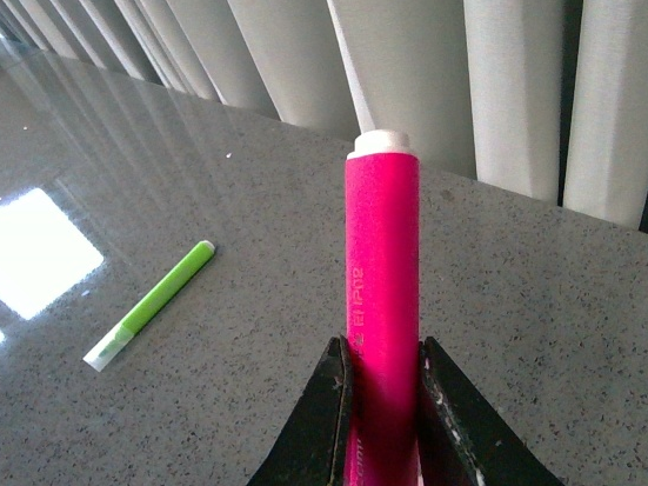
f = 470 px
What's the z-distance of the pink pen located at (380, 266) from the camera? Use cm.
approx. 9 cm

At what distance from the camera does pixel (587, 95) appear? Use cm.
approx. 26 cm

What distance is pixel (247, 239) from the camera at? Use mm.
approx. 405 mm

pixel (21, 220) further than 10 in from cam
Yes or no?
yes

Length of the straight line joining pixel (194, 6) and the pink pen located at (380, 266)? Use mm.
approx. 509 mm

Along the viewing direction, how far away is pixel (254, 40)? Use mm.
approx. 458 mm

